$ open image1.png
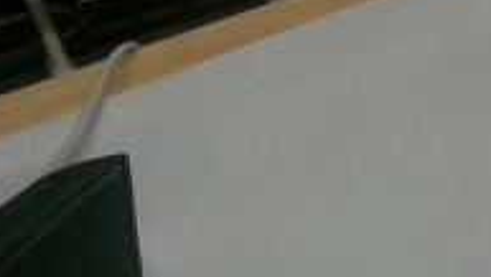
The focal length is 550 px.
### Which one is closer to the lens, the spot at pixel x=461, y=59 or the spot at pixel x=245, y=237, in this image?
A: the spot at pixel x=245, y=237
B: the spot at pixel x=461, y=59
A: the spot at pixel x=245, y=237

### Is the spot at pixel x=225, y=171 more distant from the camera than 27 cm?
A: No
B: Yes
B: Yes

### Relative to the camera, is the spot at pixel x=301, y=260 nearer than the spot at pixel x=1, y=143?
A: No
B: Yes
B: Yes

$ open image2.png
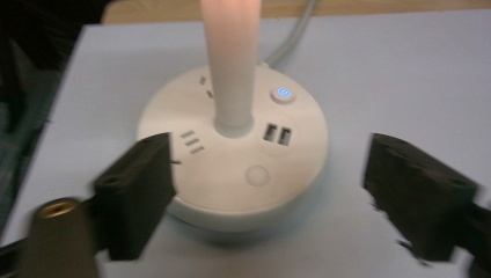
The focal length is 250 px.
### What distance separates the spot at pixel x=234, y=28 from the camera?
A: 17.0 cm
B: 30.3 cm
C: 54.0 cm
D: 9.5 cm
D: 9.5 cm

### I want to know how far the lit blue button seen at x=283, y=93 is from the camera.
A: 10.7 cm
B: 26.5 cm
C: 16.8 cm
C: 16.8 cm

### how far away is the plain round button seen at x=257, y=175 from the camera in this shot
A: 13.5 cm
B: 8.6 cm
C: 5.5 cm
A: 13.5 cm

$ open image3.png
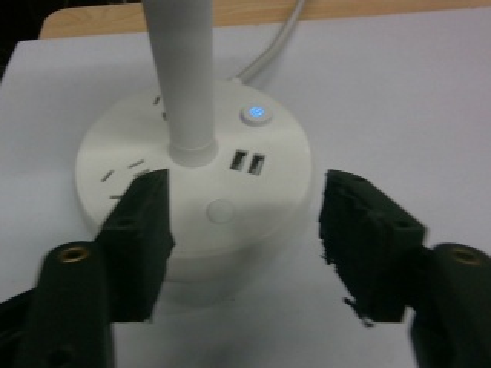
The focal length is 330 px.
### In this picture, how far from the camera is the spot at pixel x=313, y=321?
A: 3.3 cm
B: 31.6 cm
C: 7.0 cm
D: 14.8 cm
D: 14.8 cm

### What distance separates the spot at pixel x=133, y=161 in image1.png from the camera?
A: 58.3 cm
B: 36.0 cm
B: 36.0 cm

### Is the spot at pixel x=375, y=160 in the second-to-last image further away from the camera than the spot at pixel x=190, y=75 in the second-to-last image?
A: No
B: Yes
A: No

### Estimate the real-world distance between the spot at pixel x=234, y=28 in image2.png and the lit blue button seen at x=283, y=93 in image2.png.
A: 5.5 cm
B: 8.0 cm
B: 8.0 cm

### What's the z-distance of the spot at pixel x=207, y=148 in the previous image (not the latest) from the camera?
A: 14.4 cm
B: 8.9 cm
A: 14.4 cm

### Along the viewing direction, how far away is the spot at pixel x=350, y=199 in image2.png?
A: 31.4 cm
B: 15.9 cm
B: 15.9 cm

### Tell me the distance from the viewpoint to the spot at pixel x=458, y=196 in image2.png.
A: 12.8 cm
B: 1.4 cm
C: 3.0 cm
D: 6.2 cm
D: 6.2 cm

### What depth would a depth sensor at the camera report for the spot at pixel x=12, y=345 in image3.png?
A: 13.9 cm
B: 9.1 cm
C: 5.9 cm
C: 5.9 cm

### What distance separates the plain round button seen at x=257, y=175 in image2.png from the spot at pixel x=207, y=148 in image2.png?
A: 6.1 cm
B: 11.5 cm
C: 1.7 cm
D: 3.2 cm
D: 3.2 cm

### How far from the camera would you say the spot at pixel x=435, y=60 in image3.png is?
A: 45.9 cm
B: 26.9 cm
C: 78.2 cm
B: 26.9 cm

